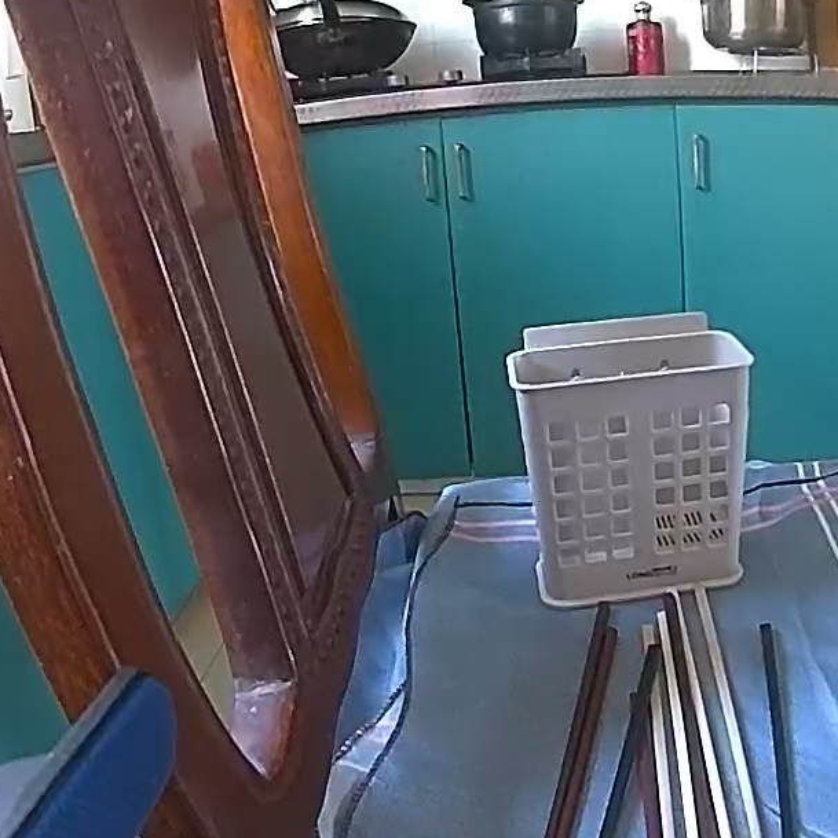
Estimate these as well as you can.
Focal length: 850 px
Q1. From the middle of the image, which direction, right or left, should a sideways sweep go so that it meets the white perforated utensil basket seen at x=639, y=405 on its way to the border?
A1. right

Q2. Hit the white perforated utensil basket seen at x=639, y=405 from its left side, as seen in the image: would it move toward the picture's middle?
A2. no

